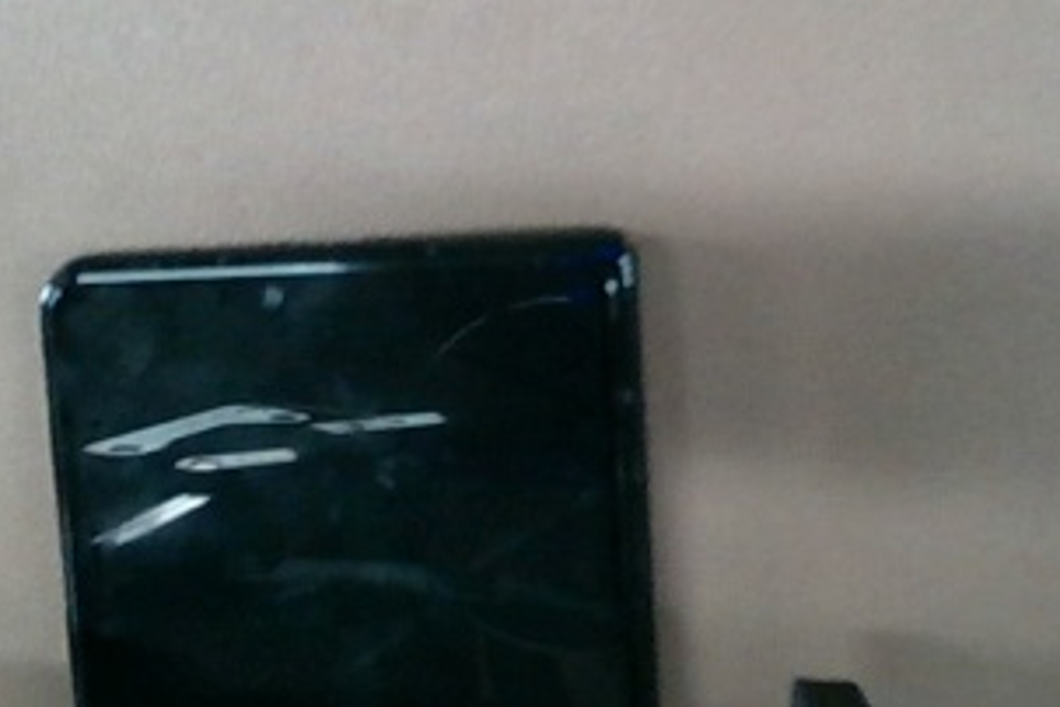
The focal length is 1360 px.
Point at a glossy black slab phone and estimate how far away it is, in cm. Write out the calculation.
Pixel: (355, 467)
Edge pixels: (76, 669), (652, 640)
Span in pixels = √((652 − 76)² + (669 − 640)²) = 577 px
Real span ≈ 7.1 cm
Depth = focal length × real span ÷ span in pixels = 1360 × 7.1 ÷ 577 = 16.7 cm
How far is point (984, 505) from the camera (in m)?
0.164
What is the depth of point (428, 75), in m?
0.165
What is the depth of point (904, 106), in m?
0.161
